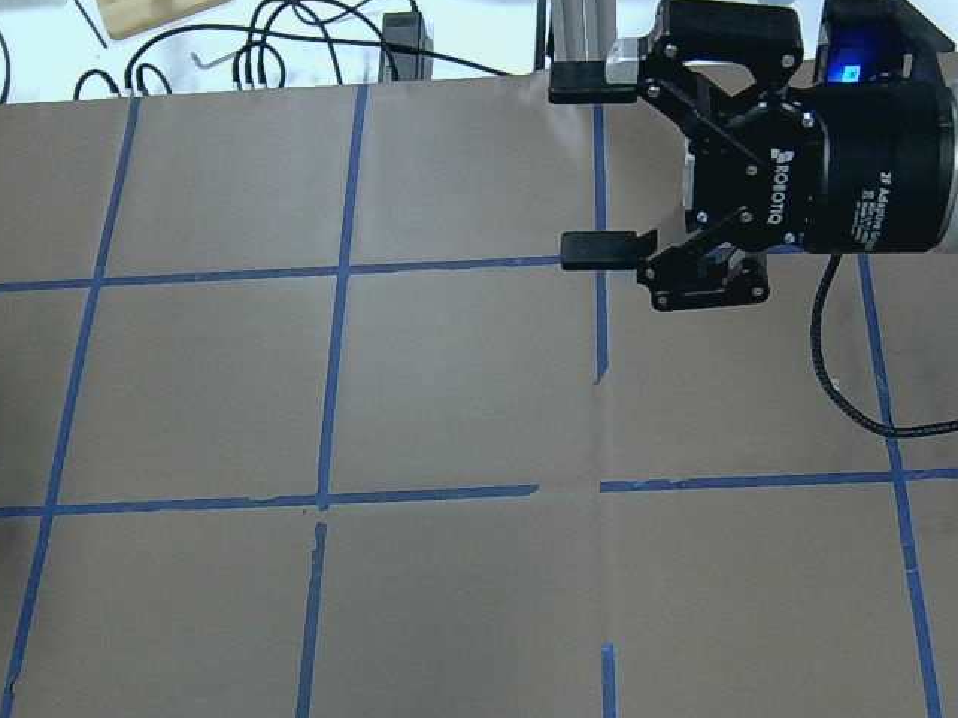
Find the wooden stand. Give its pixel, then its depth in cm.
(129, 0), 126.0 cm
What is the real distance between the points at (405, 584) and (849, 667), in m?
0.36
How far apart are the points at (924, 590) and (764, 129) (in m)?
0.49
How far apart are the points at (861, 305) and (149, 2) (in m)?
0.93
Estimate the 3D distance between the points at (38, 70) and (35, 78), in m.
0.01
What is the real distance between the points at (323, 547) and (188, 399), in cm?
20.3
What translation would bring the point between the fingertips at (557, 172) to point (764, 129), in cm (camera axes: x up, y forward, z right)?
0.8, -3.5, 9.0
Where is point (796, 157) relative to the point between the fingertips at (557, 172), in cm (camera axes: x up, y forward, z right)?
-0.2, -2.7, 10.5
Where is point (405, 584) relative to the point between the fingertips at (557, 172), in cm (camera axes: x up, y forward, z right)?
-22.0, 37.5, -13.4
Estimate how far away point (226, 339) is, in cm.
96.9
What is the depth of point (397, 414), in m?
0.93
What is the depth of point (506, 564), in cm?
86.1
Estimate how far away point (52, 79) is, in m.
1.22
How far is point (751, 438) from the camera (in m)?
0.90
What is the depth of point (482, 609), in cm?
84.4
